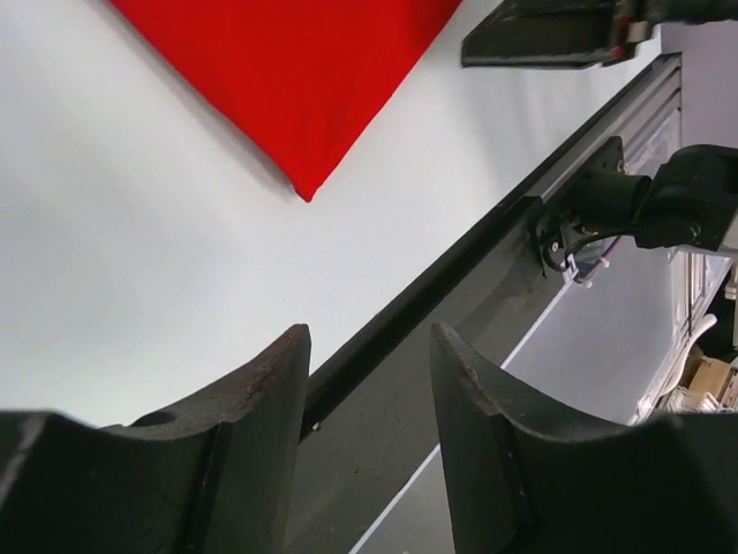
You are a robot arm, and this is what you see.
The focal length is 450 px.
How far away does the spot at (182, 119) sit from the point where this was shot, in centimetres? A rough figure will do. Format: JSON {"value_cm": 22}
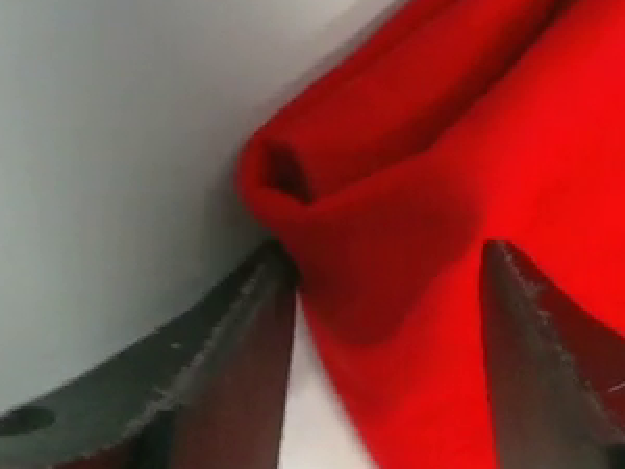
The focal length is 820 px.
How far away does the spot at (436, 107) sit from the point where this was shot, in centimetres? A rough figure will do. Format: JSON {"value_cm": 15}
